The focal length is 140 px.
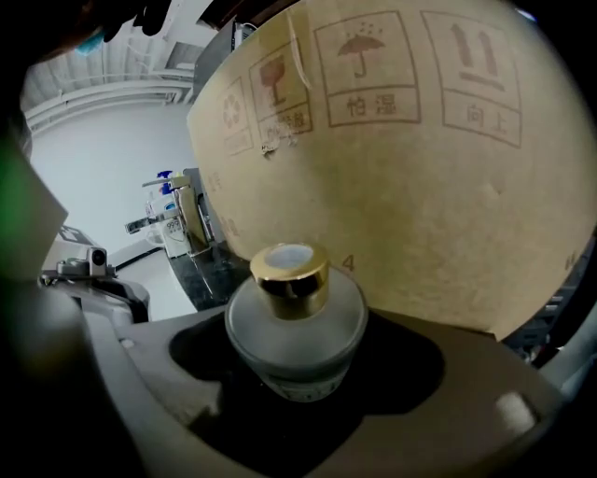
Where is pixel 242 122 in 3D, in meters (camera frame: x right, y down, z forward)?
(-0.053, -0.105, 0.103)

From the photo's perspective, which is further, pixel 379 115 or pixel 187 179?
pixel 187 179

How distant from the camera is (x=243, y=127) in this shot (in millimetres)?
105

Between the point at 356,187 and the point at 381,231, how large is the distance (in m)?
0.033

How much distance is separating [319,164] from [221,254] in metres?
0.274

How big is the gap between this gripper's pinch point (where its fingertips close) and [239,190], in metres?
0.138

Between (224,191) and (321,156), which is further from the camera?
(224,191)

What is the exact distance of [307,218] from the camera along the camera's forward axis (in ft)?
0.387

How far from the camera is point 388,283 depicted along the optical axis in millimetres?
103

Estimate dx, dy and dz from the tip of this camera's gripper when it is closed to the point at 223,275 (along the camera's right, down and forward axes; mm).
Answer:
(-119, 11, 105)

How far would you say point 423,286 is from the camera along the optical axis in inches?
3.37

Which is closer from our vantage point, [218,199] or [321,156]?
[321,156]

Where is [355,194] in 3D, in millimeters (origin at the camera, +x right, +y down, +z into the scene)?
(36, -27, 85)

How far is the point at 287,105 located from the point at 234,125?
6.8 cm

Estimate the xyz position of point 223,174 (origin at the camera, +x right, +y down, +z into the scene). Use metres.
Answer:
(-0.101, -0.083, 0.163)

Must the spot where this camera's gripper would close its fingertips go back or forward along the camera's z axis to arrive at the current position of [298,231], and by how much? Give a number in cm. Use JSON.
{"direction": "forward", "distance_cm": 2.6}

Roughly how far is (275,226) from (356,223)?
85 mm

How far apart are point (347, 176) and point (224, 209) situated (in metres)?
0.202

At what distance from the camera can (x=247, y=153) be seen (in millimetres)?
119

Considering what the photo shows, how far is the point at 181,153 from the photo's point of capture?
154.7cm

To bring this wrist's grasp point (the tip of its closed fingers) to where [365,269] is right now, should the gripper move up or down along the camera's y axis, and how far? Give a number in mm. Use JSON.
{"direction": "up", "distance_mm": 26}

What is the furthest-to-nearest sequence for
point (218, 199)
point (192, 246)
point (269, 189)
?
point (192, 246) > point (218, 199) > point (269, 189)

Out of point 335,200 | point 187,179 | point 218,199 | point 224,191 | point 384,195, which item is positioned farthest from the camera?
point 187,179

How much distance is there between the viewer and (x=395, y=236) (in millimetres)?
82

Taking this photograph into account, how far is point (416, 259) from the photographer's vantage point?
8.1cm

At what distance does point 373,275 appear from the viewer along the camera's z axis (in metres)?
0.108
